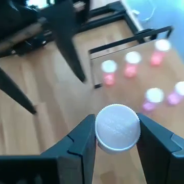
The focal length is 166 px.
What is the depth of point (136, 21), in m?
0.610
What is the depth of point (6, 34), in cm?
16.1
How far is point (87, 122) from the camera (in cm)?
8.9
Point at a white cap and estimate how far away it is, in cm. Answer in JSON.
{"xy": [118, 128], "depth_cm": 9.2}
